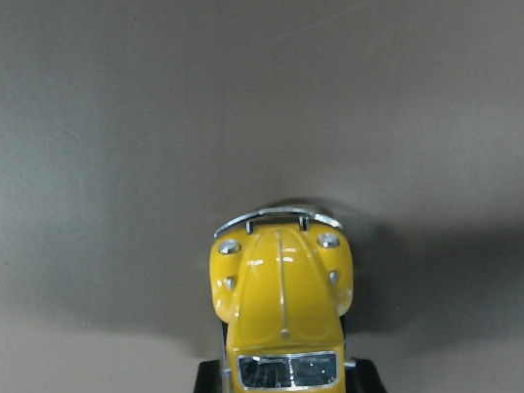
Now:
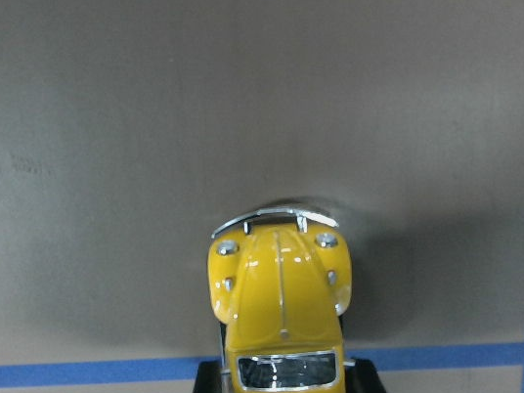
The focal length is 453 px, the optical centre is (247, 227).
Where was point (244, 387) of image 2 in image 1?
moved
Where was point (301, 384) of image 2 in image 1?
moved
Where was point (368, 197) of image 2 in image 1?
[382, 367]
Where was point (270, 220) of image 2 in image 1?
moved
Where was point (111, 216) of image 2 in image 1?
[145, 363]
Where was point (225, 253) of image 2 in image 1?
moved
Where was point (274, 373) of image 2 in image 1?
moved
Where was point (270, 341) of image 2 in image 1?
moved
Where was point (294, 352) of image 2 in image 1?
moved
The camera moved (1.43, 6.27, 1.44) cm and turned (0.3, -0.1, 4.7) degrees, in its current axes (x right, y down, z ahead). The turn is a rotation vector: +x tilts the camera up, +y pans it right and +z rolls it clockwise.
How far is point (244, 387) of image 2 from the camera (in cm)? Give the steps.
Match in image 1: it moved, so can't triangulate
Estimated depth: about 13.0 cm
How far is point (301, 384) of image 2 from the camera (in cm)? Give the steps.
Match in image 1: it moved, so can't triangulate
Estimated depth: about 13.3 cm
